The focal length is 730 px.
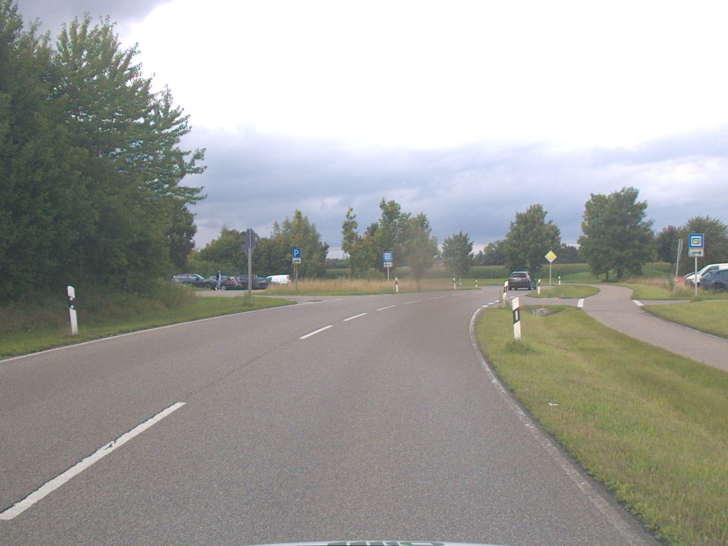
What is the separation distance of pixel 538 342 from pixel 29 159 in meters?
13.1

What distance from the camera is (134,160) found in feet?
79.8

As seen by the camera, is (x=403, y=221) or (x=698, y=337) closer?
(x=698, y=337)

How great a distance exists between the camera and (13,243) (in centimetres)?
1763

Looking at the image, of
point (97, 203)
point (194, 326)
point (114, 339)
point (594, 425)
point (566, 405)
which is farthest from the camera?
point (97, 203)

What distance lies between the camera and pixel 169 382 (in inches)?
381

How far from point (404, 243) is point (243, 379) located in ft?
205

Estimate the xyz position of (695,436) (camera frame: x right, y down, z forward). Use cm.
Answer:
(320, 151, 720)

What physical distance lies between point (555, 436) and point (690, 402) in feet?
10.3

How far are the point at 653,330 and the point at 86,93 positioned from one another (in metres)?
18.2

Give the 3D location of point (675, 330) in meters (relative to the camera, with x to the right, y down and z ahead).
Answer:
(8.63, 1.52, 20.55)

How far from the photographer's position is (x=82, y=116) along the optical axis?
2513 cm

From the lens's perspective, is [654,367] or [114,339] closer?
[654,367]

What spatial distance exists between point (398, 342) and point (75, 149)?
11.1m

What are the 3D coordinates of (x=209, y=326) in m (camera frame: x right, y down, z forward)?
(-3.98, 1.31, 18.87)

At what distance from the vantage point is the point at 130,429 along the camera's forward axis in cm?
683

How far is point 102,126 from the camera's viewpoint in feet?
74.2

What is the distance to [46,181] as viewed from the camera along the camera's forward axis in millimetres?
18916

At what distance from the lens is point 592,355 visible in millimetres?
14436

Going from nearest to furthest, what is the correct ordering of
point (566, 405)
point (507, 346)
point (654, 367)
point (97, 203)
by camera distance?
point (566, 405), point (654, 367), point (507, 346), point (97, 203)

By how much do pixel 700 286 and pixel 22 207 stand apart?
38.0 meters

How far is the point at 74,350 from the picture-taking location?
513 inches

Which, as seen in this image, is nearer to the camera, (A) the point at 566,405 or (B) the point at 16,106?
(A) the point at 566,405
